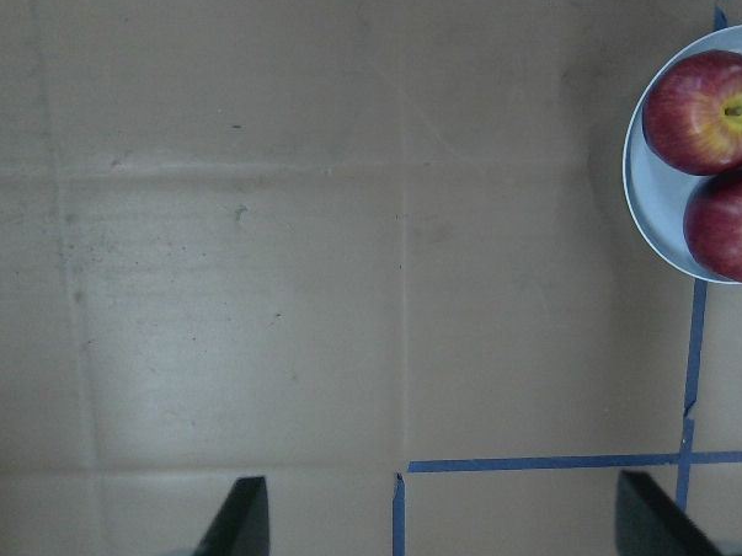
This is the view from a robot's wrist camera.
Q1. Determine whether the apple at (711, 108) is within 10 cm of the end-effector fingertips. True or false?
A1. false

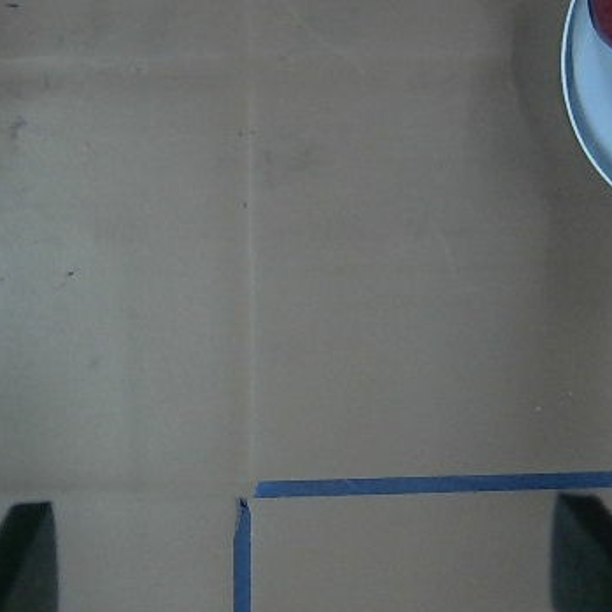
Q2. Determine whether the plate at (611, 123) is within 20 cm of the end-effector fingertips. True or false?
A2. false

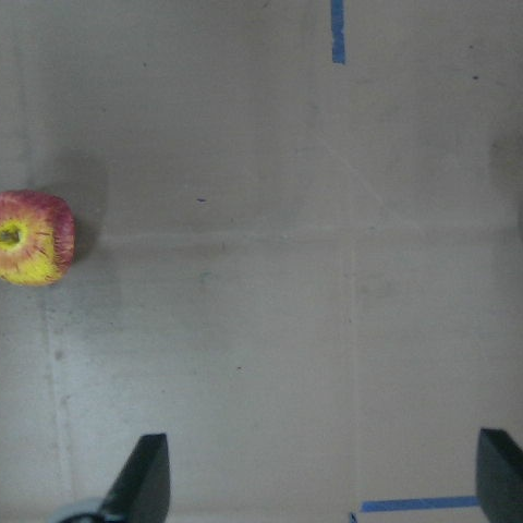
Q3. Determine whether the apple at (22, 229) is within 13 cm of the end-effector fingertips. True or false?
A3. false

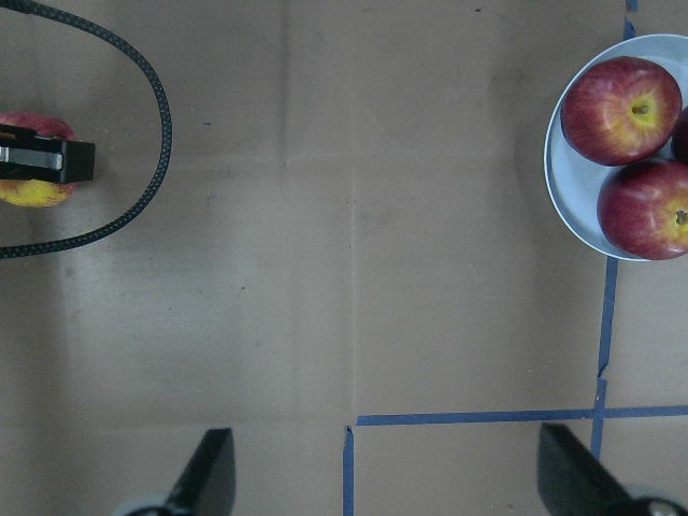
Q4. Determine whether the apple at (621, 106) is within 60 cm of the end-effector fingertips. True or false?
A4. true

